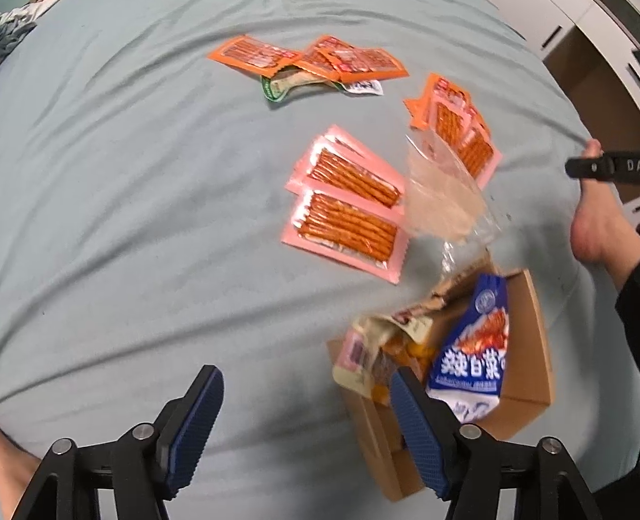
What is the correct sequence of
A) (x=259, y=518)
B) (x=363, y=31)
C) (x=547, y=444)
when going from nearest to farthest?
(x=547, y=444) < (x=259, y=518) < (x=363, y=31)

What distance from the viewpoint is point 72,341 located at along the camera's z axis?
216 mm

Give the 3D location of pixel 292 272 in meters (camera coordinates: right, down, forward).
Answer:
(-0.024, 0.010, 0.264)

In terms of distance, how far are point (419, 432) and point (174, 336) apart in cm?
22.5

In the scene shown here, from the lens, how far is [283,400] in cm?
23.9

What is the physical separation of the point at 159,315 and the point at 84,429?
0.510 feet

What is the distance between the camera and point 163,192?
0.858 ft

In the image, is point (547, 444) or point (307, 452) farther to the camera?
point (307, 452)

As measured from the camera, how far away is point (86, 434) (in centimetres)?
19.7

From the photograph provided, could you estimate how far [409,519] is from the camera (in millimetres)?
226

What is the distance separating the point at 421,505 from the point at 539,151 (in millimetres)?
500

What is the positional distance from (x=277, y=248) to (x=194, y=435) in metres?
0.20

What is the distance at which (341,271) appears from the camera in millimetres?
270

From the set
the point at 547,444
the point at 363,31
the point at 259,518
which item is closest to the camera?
the point at 547,444

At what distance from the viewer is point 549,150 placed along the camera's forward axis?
356 mm

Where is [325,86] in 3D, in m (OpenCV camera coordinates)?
(0.008, -0.206, 0.317)

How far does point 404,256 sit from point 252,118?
21.1 cm

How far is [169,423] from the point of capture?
0.07 meters

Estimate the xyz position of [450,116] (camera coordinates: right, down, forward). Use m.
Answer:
(0.159, -0.178, 0.317)

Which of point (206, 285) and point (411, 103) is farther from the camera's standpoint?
point (411, 103)

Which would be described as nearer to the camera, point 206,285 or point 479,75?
point 206,285

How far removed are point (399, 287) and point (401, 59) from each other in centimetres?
32.2

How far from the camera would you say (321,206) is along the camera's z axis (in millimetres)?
280
